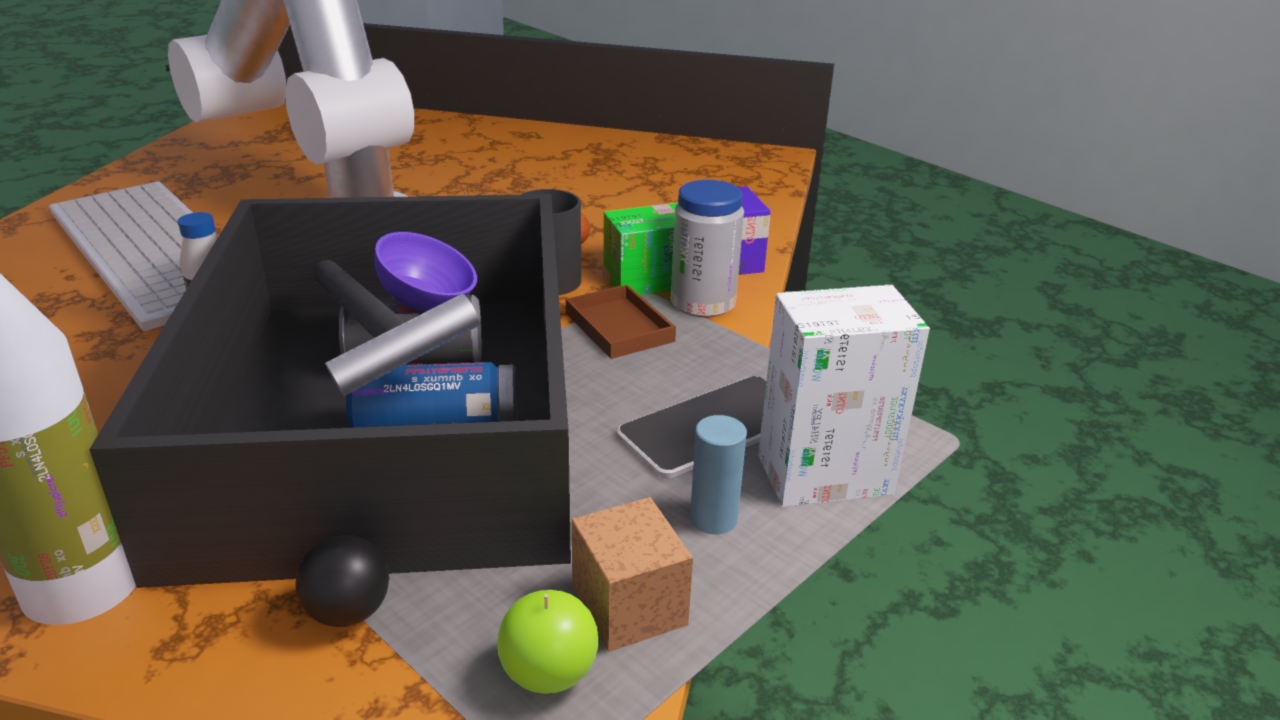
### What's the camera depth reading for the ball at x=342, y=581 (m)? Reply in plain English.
Looks like 0.62 m.

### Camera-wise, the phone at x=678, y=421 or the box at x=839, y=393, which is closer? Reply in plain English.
The box is in front.

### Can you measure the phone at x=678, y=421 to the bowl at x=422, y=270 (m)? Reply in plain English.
That's roughly 0.28 m.

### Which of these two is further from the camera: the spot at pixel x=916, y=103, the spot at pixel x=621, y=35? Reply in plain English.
Farther: the spot at pixel x=621, y=35

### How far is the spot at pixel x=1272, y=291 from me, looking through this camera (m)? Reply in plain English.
About 2.59 m from the camera.

